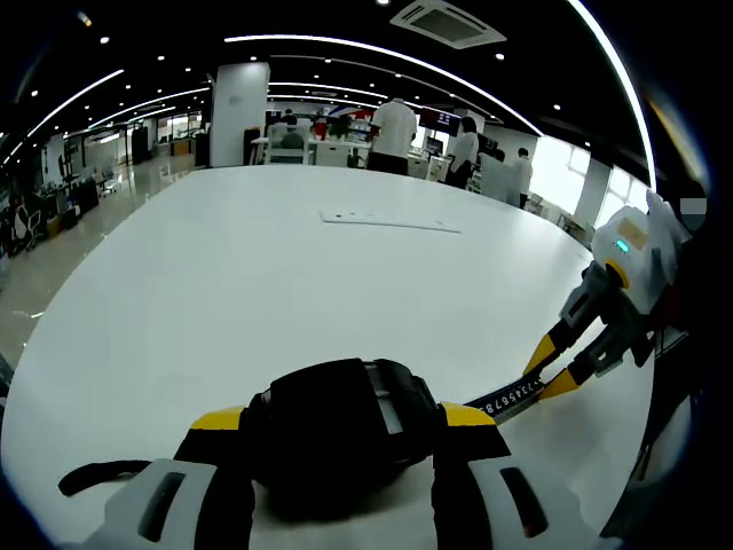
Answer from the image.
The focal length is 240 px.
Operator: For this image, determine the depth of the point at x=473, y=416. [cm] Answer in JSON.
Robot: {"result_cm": 8.5}
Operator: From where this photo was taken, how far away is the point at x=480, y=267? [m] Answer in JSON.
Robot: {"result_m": 0.346}
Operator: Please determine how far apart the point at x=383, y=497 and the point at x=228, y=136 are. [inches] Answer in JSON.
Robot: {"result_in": 221.6}
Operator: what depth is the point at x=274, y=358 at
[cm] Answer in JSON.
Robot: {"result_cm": 17.3}
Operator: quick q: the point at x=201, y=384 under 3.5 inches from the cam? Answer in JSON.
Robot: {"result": false}
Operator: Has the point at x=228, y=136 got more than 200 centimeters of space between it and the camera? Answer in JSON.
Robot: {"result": true}
